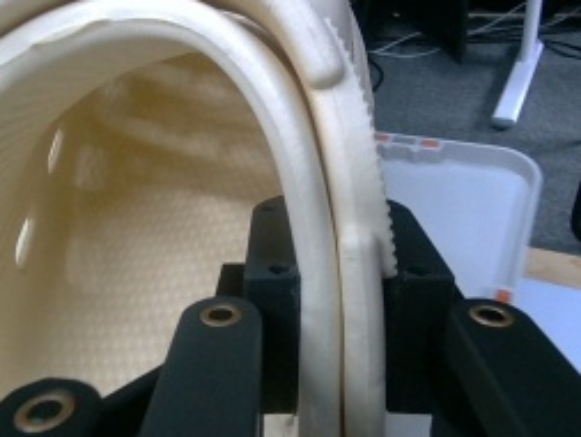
Of pixel (28,201) and pixel (425,362), the shallower in depth is pixel (425,362).
From the lens, pixel (363,304) is about 76 mm away.
In this image, the depth of pixel (196,366) is roughly 62 mm.
As the crow flies, pixel (435,332) to pixel (28,201) is 109 mm.
Pixel (380,228) sits 78 mm from the camera.
